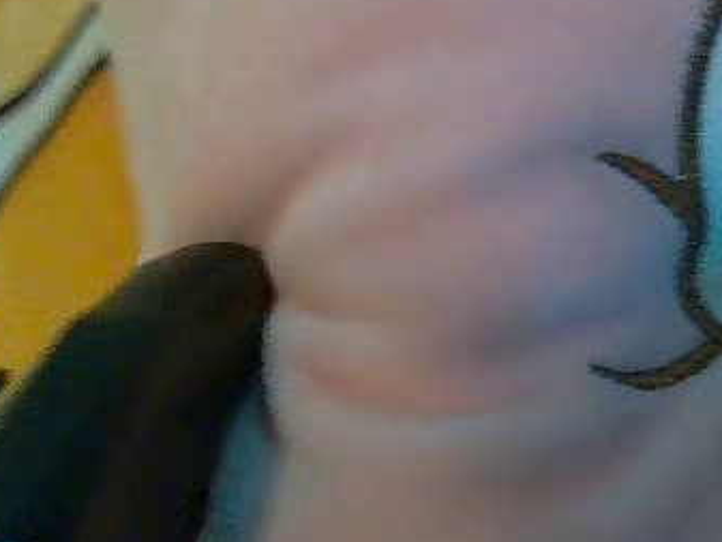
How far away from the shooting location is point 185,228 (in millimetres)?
105

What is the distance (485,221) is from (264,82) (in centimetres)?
2.9

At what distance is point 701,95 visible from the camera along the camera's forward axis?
0.087 m

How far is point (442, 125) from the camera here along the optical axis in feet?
0.277

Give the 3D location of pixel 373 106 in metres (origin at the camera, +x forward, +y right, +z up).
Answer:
(0.087, 0.001, 0.017)

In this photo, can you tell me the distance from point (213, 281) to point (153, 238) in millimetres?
25

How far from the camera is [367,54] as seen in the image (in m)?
0.087

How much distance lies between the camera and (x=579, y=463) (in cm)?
8.5

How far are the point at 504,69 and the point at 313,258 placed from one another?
1.10 inches

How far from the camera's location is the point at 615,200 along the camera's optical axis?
0.282ft

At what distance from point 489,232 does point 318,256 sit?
0.019m

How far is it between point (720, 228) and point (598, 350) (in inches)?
0.76

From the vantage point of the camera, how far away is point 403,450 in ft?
0.285

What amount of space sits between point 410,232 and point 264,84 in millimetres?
23

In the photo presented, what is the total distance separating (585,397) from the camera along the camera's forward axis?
8.5 cm

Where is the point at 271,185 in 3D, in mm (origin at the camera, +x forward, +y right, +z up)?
(96, -10, 9)

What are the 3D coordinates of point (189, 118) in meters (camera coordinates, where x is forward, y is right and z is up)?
(0.102, -0.020, 0.018)

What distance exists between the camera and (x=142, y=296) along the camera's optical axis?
8.5 centimetres
